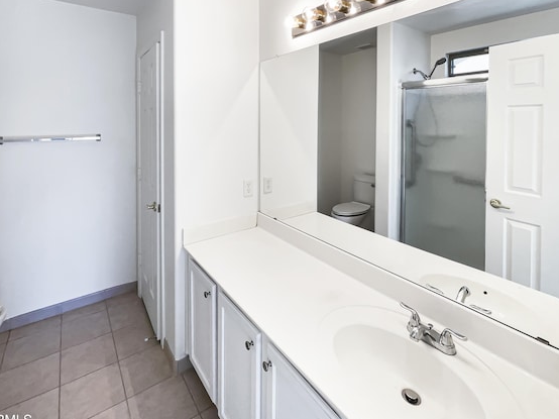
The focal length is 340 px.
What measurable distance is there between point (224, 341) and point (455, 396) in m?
0.91

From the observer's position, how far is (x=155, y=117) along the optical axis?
207cm

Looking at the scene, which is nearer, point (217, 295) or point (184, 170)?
point (217, 295)

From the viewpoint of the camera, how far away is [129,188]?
2805 millimetres

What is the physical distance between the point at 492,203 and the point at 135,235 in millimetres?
2664

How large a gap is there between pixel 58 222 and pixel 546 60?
293 centimetres

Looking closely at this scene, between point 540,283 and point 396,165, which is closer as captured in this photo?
point 540,283

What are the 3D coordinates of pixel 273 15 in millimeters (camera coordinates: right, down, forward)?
(-33, -1121, 1916)

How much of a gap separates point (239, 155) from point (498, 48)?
4.64 feet

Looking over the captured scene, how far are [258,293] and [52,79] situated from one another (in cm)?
221

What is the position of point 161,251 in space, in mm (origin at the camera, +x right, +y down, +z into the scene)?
(-752, 269, 2148)

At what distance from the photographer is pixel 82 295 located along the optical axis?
271 centimetres

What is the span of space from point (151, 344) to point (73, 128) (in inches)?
65.6

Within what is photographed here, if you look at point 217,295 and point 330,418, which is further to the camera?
point 217,295

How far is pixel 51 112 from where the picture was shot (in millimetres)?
2369

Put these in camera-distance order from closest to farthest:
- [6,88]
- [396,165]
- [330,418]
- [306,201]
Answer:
[330,418]
[396,165]
[306,201]
[6,88]

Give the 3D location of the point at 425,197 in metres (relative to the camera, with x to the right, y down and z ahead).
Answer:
(0.55, -0.05, 1.27)

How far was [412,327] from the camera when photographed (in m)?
1.08

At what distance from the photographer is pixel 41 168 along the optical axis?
241 centimetres

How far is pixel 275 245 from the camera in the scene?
191 cm

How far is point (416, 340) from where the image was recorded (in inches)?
41.9

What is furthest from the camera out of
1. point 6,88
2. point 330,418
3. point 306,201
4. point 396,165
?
point 6,88

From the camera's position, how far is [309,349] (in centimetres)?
103
